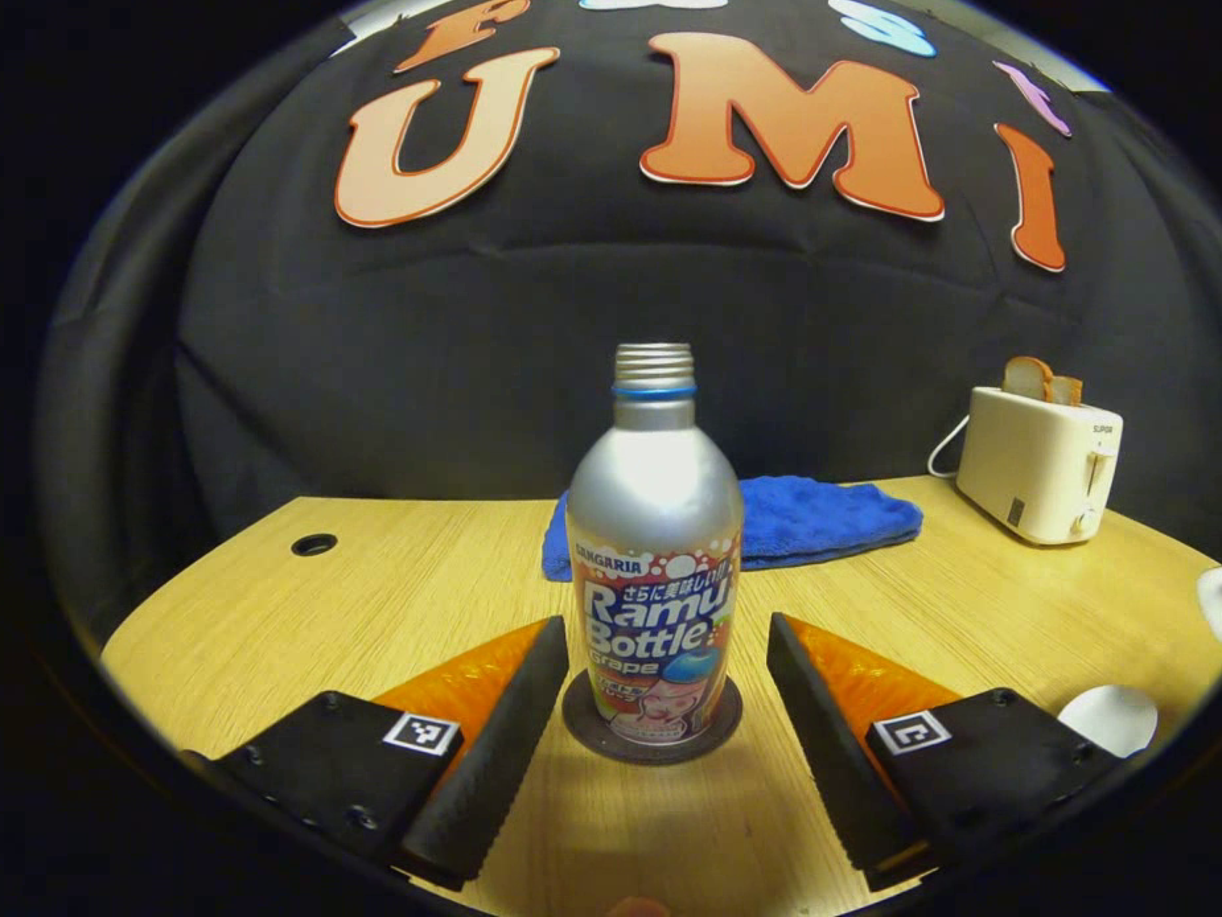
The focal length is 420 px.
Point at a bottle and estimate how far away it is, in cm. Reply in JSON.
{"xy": [654, 560], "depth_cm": 11.2}
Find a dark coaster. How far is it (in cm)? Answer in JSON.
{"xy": [657, 753], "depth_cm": 13.9}
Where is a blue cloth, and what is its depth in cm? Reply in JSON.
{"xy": [798, 521], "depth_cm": 34.5}
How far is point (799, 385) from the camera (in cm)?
42.8
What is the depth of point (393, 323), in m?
0.36
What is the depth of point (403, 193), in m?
0.32
